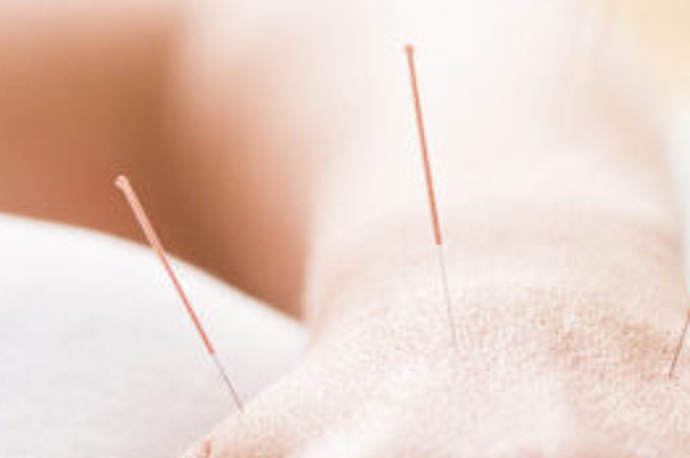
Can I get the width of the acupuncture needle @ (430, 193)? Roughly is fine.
That'd be about 1 millimeter.
